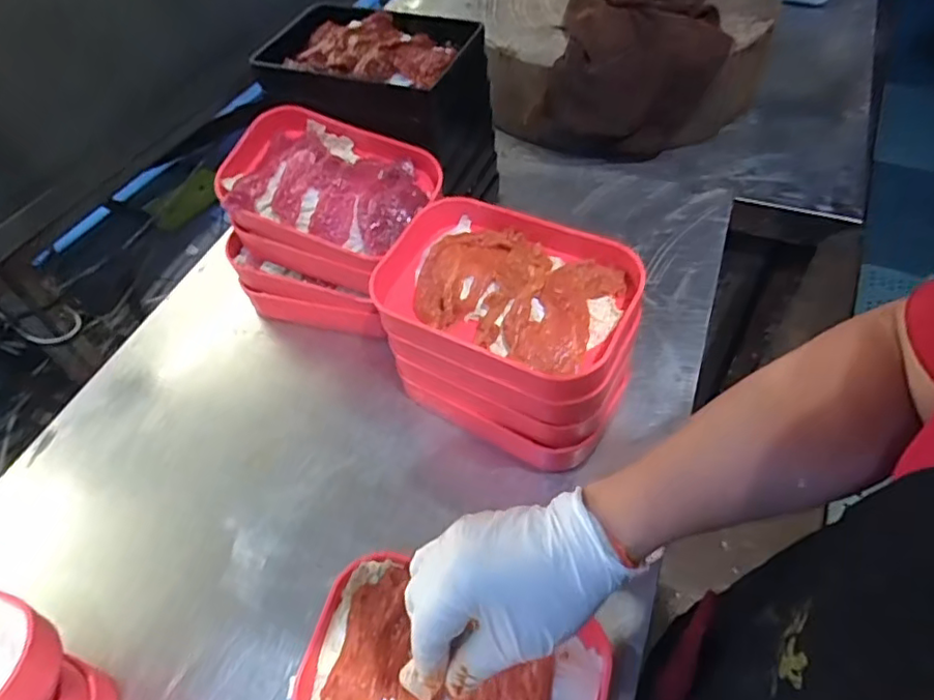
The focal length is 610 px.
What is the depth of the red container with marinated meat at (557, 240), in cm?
45.2
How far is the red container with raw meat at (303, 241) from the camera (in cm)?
54.4
